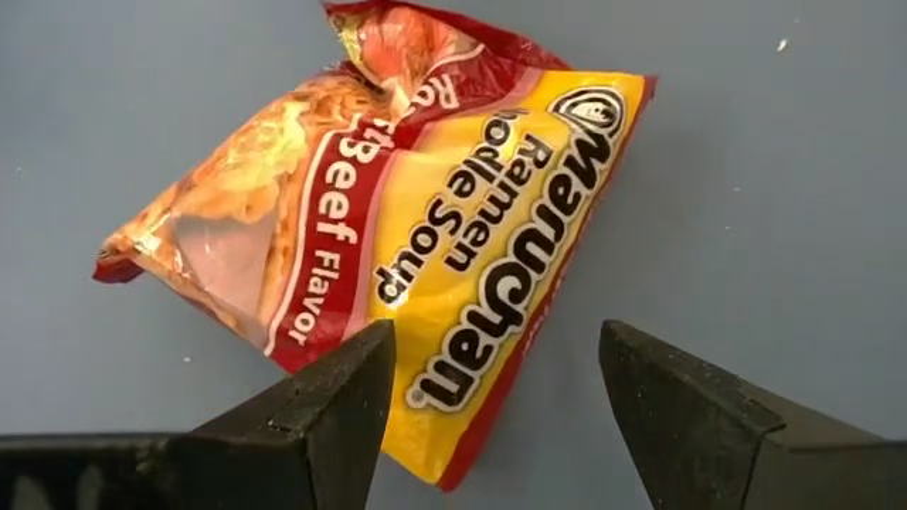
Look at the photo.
To grasp the packet at (x=391, y=200), the jaws have to slide left.
The gripper's vertical error to the packet at (x=391, y=200), expressed in its own frame, is 0.03 m up.
